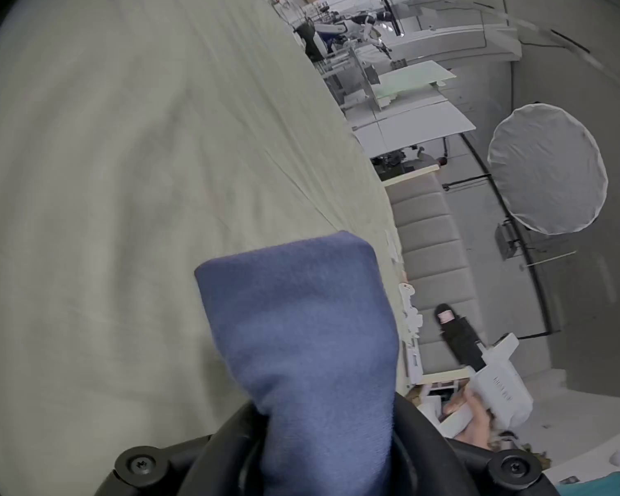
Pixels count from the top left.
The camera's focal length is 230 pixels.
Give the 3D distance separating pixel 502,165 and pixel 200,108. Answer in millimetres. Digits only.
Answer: 1699
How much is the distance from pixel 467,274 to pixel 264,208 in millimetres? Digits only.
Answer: 1097
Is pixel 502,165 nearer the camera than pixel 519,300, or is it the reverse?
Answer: pixel 502,165
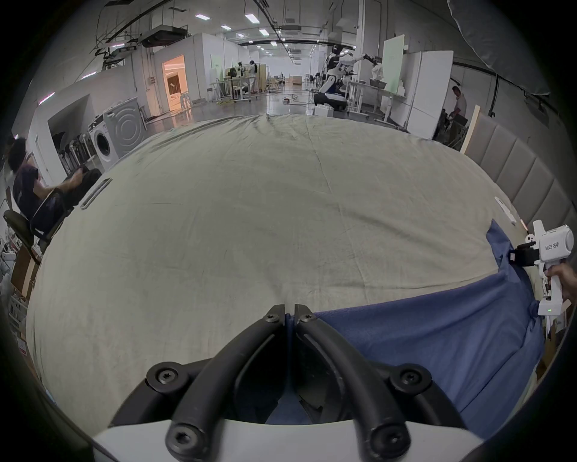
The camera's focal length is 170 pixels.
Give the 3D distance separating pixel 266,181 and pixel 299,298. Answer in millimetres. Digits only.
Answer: 204
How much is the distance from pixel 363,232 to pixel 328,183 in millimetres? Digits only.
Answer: 115
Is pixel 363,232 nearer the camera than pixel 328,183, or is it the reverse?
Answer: pixel 363,232
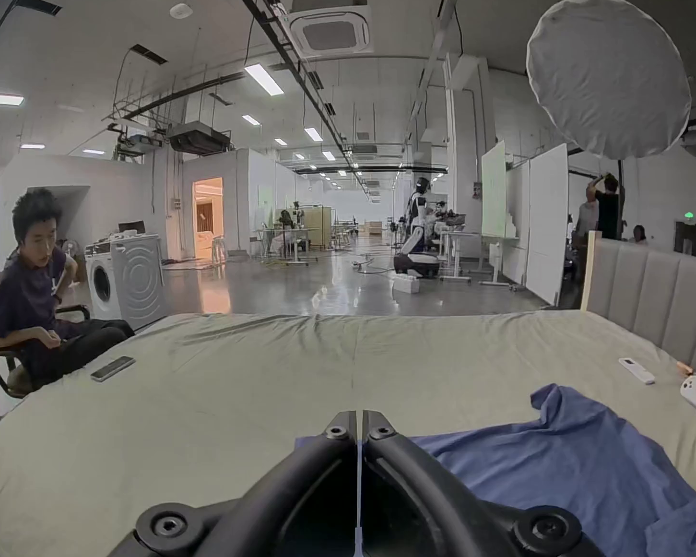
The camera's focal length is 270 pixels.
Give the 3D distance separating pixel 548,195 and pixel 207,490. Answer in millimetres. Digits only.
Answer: 3521
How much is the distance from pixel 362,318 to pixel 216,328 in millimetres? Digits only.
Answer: 550
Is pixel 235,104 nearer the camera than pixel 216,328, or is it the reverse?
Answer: pixel 216,328
